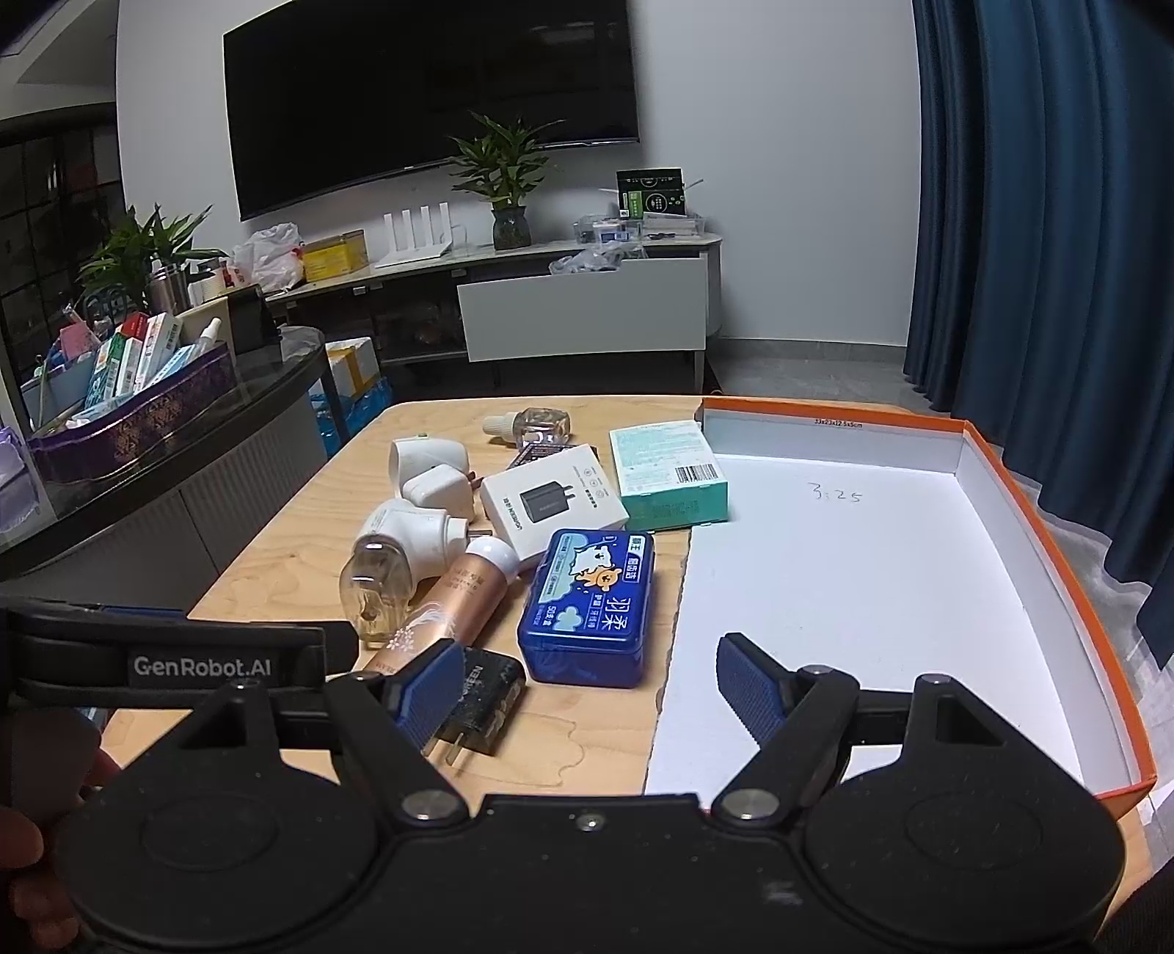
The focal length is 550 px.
Input: If this image were projected onto a see-through screen, is the open orange-rimmed white box @ 865,586 on the right or left for viewers on the projector's side?
Output: Right
Input: Suppose the open orange-rimmed white box @ 865,586 gets bumped leftward in the photo. Does that move it toward the centre?
Output: Yes
